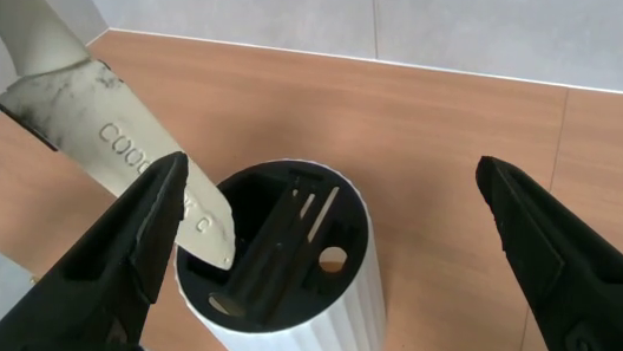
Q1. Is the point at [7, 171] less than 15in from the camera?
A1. No.

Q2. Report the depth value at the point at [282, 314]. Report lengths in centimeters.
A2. It's about 24.9cm away.

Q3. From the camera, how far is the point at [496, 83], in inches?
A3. Roughly 25.1in from the viewpoint.

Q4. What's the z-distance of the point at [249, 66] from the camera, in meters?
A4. Roughly 0.825m from the viewpoint.

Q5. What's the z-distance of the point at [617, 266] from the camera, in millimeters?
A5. 78mm.

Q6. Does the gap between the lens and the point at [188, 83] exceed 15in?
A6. Yes.

